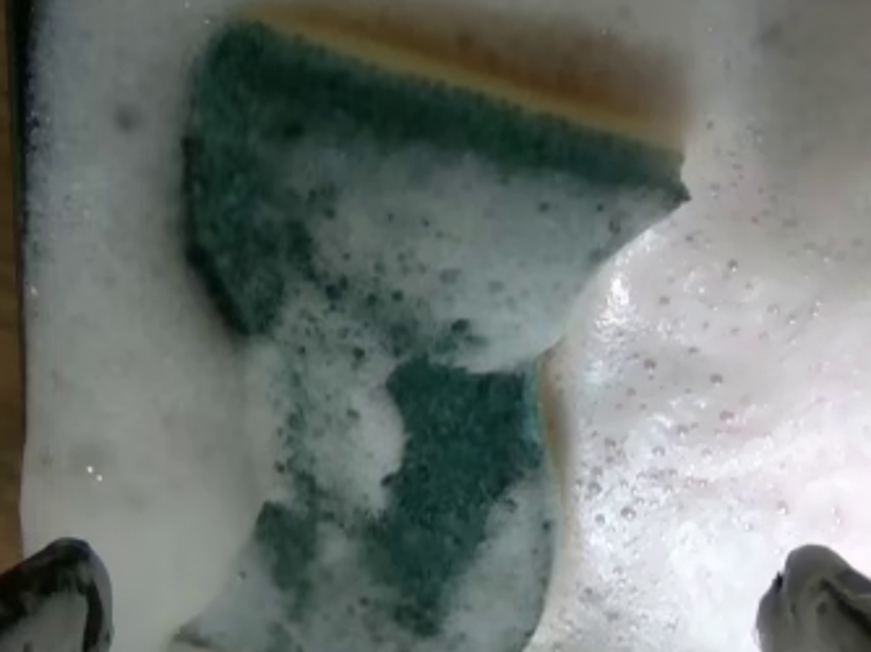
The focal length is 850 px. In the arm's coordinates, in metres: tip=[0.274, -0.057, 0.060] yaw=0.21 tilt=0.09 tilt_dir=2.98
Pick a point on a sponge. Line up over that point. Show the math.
Sponge: at (408, 395)
Going straight down, the gripper lands at: (462, 334)
Gap right in the picture ≈ -0.010 m
Gap up in the picture ≈ -0.012 m
Picture right, in the arm's axes = (cos(yaw), sin(yaw)) = (cos(0.21), sin(0.21)) = (0.978, 0.208)
Picture up, in the arm's axes = (-sin(yaw), cos(yaw)) = (-0.208, 0.978)
Move = gap right × picture right + gap up × picture up = -0.010 × (0.978, 0.208) + (-0.012) × (-0.208, 0.978) = (-0.007, -0.014) m
Target = tip + move = (0.274, -0.057) + (-0.007, -0.014) = (0.267, -0.071) m
Distance to move = √((-0.007)² + (-0.014)²) = 0.016 m
Already lined up (within 0.02 m)? 0.016 < 0.02, so yes
